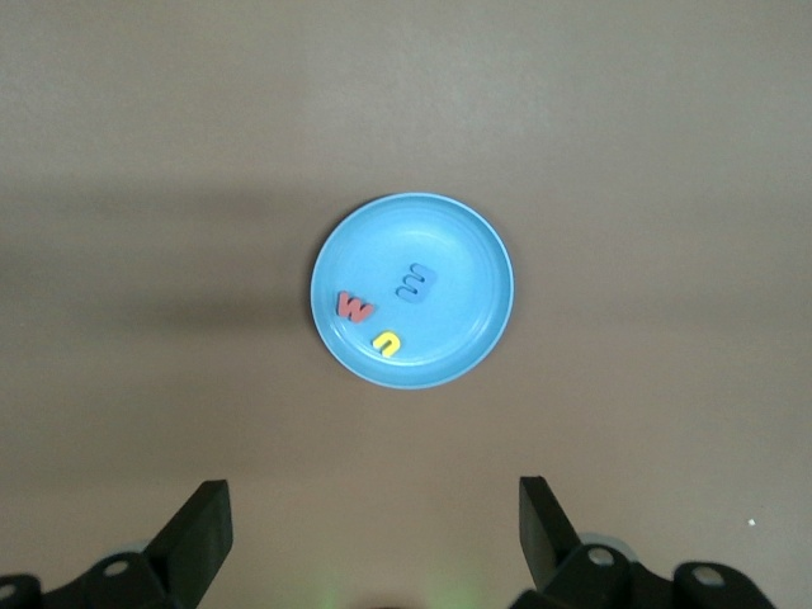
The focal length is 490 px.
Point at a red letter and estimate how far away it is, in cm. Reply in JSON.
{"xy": [350, 307], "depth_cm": 48.5}
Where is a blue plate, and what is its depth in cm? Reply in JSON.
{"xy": [412, 282], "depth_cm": 48.6}
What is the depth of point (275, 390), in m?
0.516
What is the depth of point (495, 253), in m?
0.478
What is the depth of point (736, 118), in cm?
47.8
